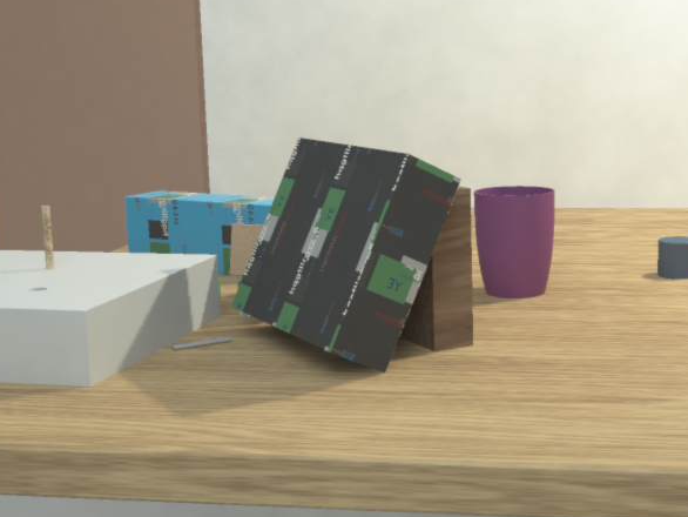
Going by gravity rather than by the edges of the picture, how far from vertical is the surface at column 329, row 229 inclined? 26 deg
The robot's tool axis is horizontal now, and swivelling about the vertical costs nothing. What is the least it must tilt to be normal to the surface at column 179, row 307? 0 deg
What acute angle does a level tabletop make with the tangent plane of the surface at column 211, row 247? 90 deg
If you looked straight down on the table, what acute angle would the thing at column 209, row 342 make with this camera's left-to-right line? 28 deg
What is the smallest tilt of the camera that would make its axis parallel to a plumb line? 80 deg
